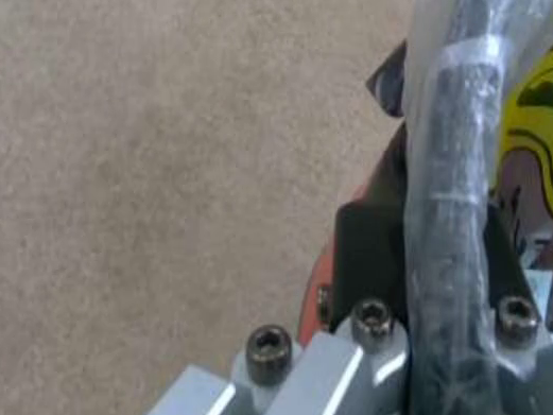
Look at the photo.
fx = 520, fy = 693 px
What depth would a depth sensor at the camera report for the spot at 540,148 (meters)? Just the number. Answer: 0.179
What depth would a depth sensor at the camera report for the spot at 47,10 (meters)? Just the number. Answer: 0.483
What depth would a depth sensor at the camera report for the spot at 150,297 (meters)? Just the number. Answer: 0.417
